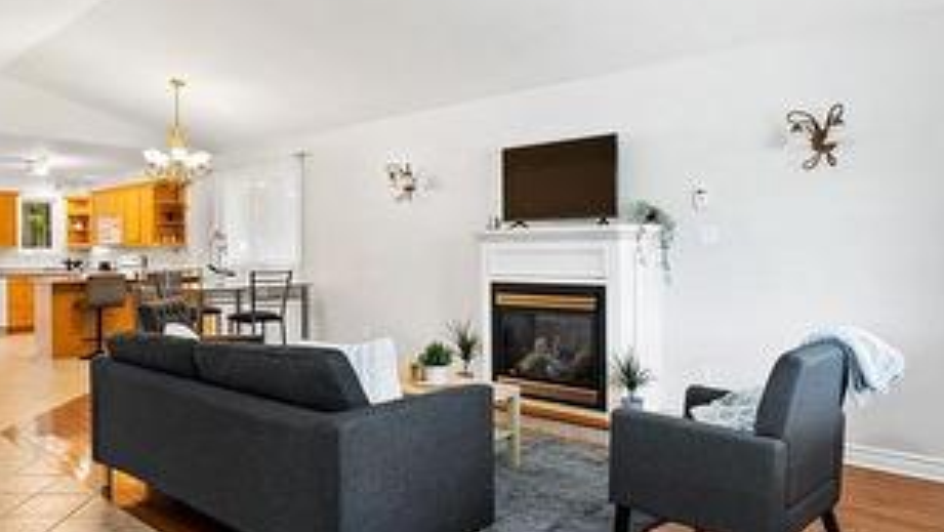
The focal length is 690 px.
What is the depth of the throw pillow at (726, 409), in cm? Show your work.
Edges: (690, 409), (754, 423)
Actual size ≈ 27.0 cm
Size in pixels = sqrt((754 - 690)^2 + (423 - 409)^2) = 66 px
Distance = focal length * actual size / size in pixels = 690 * 27.0 / 66 = 282.3 cm
